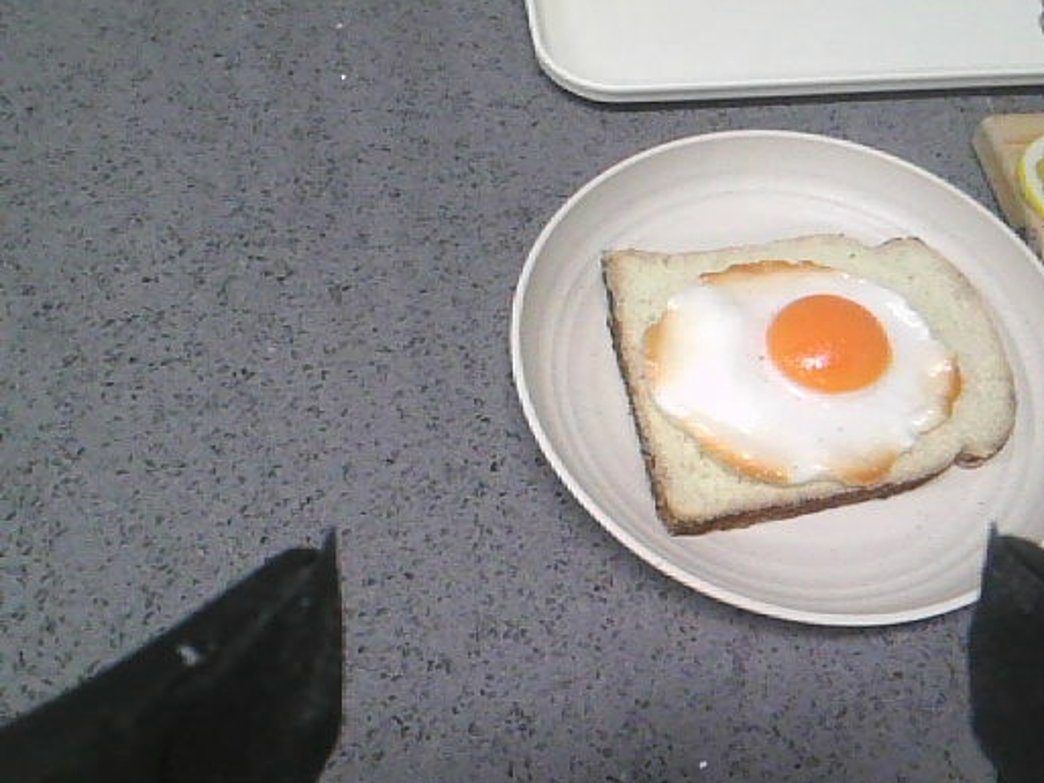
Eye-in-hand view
Give your best guess for how wide the fried egg is. Round it. Reply in plain English.
Answer: 11 cm wide.
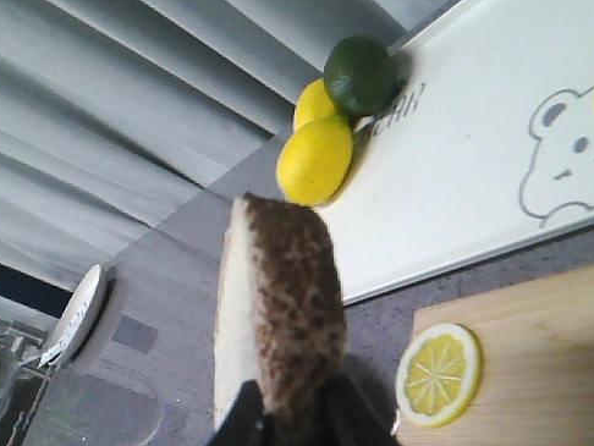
Give your best guess for how wide the lime at x=361, y=82 is. Round it. Reply in plain English.
Answer: 6 cm wide.
